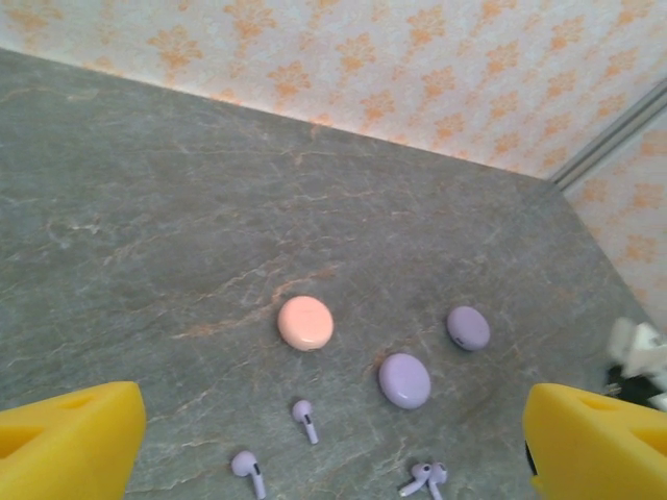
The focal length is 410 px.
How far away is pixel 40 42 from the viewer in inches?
17.08

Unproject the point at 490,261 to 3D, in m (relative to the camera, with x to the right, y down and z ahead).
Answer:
(0.222, 0.015, 0.560)

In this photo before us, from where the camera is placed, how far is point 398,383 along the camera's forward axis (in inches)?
13.97

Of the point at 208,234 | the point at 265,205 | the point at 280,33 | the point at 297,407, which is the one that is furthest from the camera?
the point at 280,33

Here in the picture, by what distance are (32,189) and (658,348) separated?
0.459 meters

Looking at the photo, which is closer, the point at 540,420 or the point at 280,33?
the point at 540,420

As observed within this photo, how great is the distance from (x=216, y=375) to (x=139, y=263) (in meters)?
0.114

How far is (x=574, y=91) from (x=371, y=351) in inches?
23.22

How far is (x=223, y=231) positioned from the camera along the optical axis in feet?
1.292

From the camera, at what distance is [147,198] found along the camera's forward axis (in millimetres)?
379

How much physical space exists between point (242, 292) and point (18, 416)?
0.292 meters

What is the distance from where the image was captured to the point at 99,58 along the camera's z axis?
461 millimetres

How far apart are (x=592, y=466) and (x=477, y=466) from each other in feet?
1.124

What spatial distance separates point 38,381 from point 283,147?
0.354 metres

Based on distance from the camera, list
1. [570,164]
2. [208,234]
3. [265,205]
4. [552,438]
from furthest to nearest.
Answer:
[570,164]
[265,205]
[208,234]
[552,438]

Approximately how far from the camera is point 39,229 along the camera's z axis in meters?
0.317

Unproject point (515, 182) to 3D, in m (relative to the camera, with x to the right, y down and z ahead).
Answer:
(0.341, -0.125, 0.745)

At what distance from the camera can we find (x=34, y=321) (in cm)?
27.9

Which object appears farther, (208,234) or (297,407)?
(208,234)

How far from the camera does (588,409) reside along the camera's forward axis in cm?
7.6

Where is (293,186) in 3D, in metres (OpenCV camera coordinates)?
(-0.041, -0.074, 0.475)

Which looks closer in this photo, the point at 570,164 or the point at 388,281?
the point at 388,281

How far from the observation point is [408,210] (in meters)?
0.546
